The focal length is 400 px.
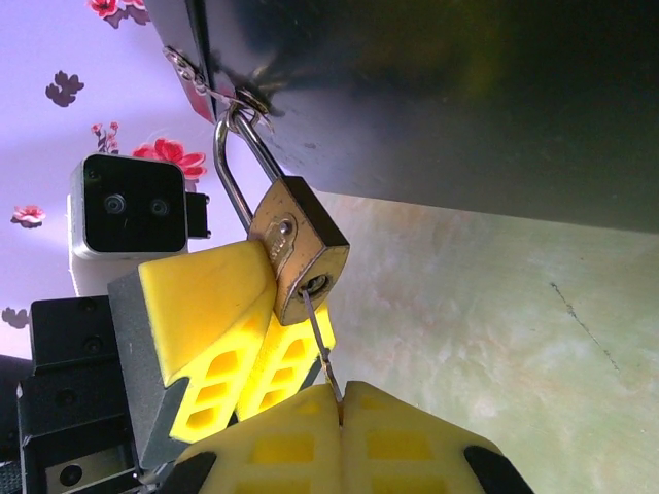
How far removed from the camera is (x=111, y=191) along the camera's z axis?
163 mm

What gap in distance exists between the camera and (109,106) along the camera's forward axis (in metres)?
0.65

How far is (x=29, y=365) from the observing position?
0.19m

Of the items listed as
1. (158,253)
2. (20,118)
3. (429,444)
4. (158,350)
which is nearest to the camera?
(429,444)

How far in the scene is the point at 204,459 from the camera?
0.06m

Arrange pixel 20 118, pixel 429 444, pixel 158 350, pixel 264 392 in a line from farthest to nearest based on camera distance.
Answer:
pixel 20 118
pixel 264 392
pixel 158 350
pixel 429 444

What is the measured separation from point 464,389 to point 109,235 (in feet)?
0.56

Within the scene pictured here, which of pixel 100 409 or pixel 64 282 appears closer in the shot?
pixel 100 409

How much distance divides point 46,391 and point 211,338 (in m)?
0.08

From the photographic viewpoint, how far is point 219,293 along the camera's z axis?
103 mm

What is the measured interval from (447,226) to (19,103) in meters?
0.71

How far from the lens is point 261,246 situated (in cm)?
10.9

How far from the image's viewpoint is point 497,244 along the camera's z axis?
0.18 m

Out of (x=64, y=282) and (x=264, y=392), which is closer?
(x=264, y=392)

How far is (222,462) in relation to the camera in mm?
61

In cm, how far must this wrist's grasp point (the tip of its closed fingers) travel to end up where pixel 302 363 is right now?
3.4

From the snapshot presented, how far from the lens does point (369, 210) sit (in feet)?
1.15

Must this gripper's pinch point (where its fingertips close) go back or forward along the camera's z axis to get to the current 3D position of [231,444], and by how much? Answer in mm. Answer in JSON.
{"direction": "back", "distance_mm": 27}

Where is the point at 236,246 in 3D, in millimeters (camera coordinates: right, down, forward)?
(-26, 0, 108)

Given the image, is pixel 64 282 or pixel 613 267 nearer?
pixel 613 267

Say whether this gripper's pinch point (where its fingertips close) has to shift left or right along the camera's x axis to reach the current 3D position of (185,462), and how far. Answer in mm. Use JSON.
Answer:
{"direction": "left", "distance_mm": 24}

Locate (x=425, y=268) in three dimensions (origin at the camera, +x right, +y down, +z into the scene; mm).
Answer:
(56, 12, 242)

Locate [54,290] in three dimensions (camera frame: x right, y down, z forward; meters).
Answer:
(-0.452, 0.070, 0.644)

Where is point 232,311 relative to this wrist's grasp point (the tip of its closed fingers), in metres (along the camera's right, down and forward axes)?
(-0.027, -0.020, 0.008)

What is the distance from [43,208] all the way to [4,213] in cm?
5.4

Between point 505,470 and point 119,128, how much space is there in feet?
2.45

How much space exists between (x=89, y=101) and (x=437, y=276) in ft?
2.19
